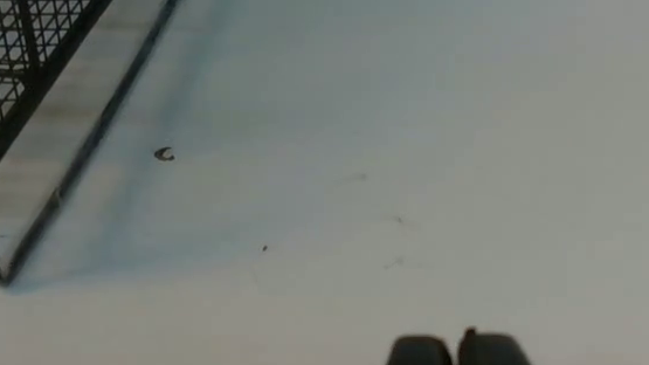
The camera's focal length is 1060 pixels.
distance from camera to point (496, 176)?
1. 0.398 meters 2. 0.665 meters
1.
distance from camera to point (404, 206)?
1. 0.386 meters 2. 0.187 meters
1.
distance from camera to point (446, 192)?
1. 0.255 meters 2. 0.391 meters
2.
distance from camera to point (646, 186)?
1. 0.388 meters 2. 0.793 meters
1.
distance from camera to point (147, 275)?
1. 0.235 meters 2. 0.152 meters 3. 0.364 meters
3.
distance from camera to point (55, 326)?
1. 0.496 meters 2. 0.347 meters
2.
